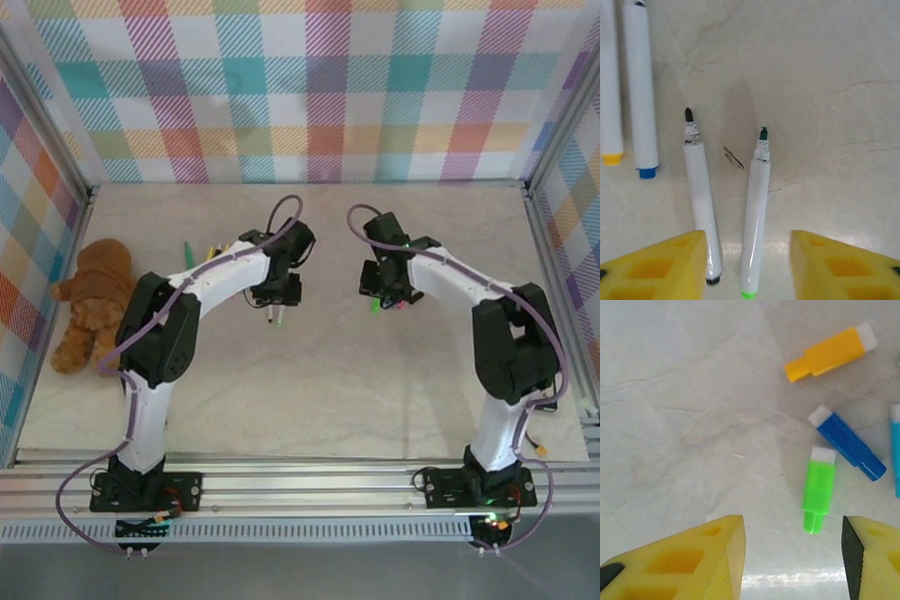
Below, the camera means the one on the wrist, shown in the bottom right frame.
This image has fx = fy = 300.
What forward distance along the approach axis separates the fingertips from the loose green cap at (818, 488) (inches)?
1.6 in
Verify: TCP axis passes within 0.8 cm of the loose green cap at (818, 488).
no
